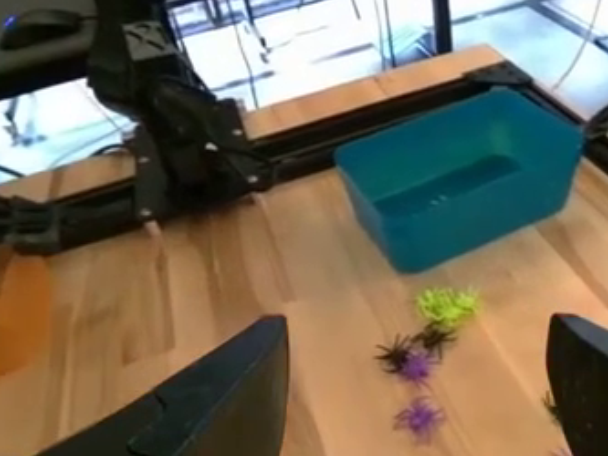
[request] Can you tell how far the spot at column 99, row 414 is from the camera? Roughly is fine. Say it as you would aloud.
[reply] Forty-four centimetres.
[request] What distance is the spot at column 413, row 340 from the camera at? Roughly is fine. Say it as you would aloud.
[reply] Forty-two centimetres.
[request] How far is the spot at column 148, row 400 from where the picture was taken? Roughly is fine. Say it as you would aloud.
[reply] Seven centimetres.
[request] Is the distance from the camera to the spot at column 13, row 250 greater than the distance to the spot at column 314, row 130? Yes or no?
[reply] No.
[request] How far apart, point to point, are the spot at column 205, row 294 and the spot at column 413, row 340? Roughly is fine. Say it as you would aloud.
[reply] Nineteen centimetres.
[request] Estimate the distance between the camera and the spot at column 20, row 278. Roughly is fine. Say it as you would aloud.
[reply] Forty-nine centimetres.
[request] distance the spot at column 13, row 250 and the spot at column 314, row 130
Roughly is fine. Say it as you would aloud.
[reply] Thirty-two centimetres.
